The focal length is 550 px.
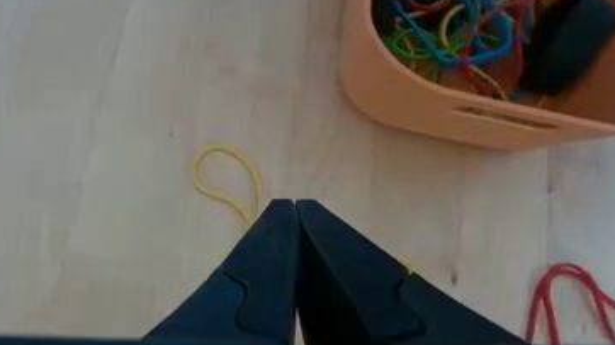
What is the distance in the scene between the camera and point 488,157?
1.001ft

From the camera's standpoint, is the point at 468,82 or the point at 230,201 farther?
the point at 468,82

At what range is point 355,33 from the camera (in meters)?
0.239

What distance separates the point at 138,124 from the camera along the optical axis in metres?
0.260

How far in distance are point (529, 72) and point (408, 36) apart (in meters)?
0.065

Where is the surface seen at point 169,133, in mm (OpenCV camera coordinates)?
(-68, -19, 263)

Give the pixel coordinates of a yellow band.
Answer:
(230, 179)

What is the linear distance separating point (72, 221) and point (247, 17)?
0.138m

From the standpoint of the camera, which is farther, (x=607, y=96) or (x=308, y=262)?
(x=607, y=96)

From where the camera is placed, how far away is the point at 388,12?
0.273 m

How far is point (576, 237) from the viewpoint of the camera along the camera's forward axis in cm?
30.8

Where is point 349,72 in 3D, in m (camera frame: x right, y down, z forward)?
(0.019, -0.048, 0.266)

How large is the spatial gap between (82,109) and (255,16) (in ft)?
0.340

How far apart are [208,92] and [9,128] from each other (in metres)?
0.098

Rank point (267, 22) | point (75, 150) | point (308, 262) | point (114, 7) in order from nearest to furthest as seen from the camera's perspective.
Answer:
point (308, 262)
point (75, 150)
point (114, 7)
point (267, 22)

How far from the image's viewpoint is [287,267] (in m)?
0.076

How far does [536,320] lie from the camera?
0.954 ft

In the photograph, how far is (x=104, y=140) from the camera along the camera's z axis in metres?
0.254
